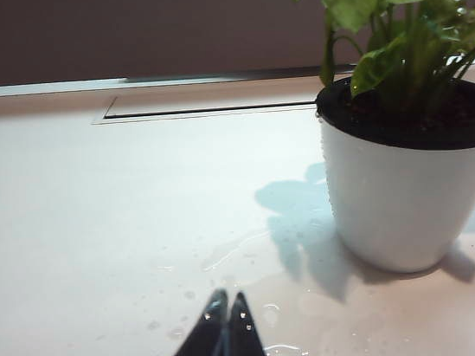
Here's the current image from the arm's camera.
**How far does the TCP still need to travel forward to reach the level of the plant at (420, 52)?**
181 millimeters.

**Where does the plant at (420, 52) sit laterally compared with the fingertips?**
102 millimeters to the right.

